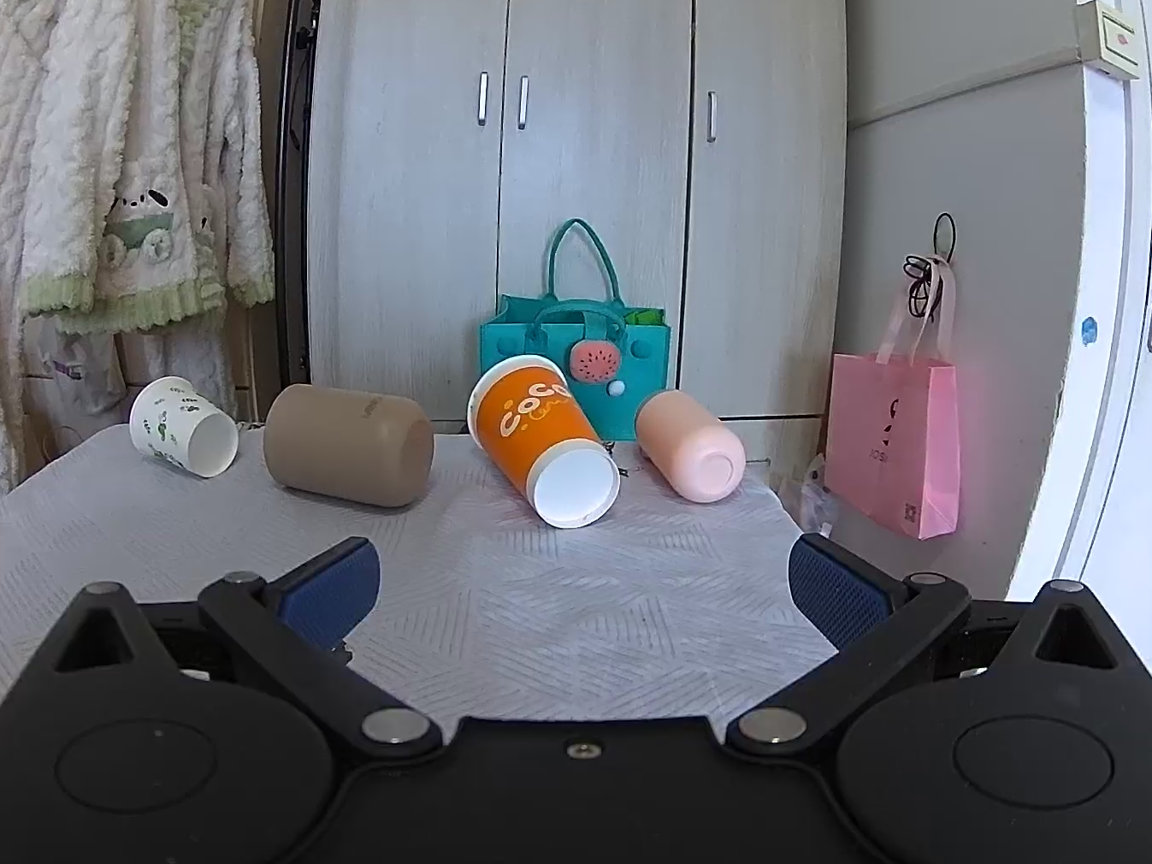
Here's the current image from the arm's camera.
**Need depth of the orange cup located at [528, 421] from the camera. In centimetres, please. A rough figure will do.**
43

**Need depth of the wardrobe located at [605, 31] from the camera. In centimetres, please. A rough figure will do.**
105

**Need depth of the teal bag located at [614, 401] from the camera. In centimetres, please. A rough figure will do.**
102

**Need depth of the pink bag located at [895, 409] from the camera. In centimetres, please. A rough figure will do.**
94

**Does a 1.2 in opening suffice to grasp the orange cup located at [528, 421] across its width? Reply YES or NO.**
NO

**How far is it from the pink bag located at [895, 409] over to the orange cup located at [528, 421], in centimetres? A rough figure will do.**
74

